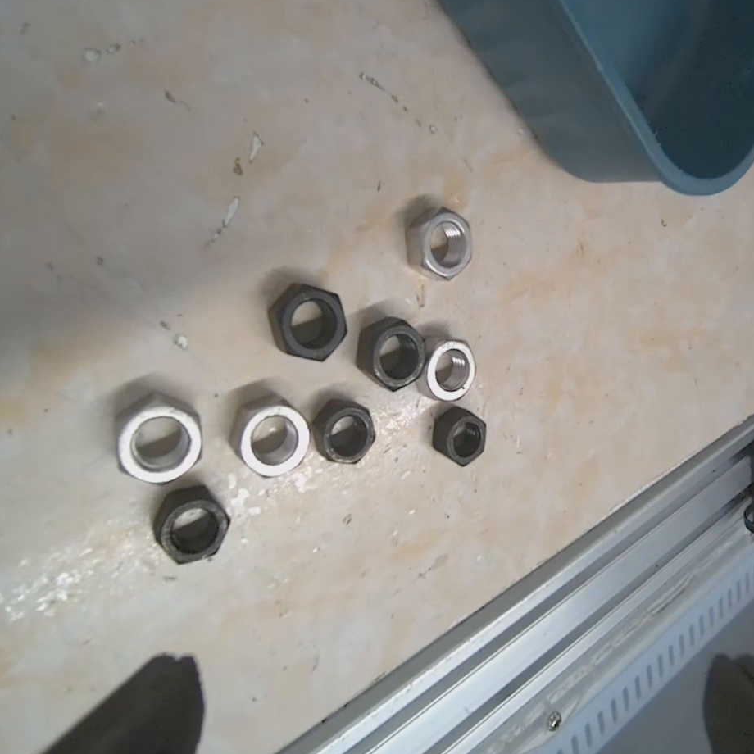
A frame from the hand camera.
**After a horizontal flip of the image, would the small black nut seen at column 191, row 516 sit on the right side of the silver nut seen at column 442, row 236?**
Yes

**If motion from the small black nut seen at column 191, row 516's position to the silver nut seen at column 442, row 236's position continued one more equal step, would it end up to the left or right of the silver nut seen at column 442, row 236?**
Right

